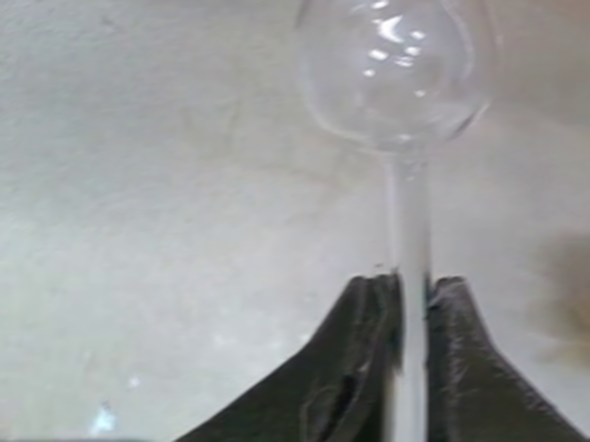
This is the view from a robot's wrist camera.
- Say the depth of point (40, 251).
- Estimated at 21.4 cm.
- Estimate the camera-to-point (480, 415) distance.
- 8.4 cm or so.
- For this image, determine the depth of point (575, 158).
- The depth is 20.8 cm.
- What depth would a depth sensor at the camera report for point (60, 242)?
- It's about 21.4 cm away.
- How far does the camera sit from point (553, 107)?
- Approximately 20.4 cm.
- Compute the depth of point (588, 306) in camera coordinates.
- Estimated at 21.9 cm.
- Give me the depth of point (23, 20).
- About 19.9 cm.
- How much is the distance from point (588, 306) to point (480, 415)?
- Roughly 14.8 cm.
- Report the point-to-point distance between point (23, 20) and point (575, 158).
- Somewhere around 13.4 cm.
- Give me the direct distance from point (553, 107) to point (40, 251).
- About 12.8 cm, straight-line.
